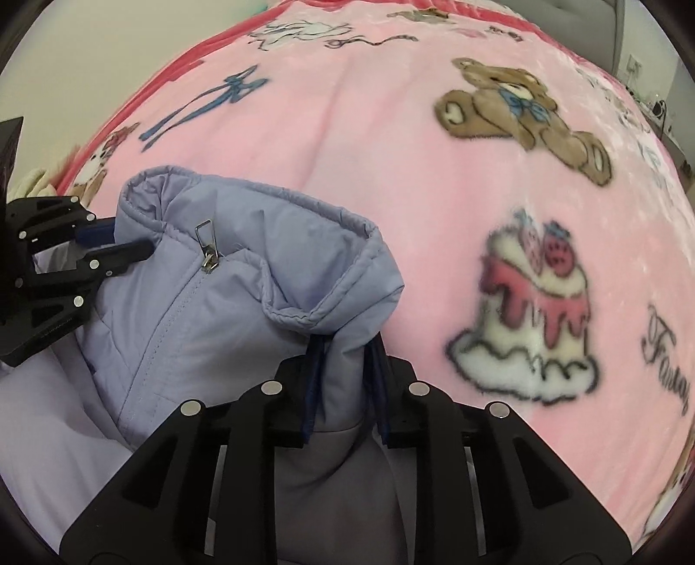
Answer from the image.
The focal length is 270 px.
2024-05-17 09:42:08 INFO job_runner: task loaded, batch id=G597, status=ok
1. What is the depth value of pixel (445, 370) in centimeters? A rough figure will do. Say it as you would aloud.
ten centimetres
2. Please determine whether the jacket @ (243, 278) is closer to the camera than pixel (421, 443).
no
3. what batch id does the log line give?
the batch id is G597.
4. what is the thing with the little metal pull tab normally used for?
it's a zipper, used to open and close a piece of clothing.
5. Compare the depth of pixel (518, 193) and pixel (256, 364); which is closer to the camera?
pixel (256, 364)
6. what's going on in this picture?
black gripper jaws are holding a light bluish-grey zippered garment over a pink blanket printed with a teddy bear, a cake and other drawings.
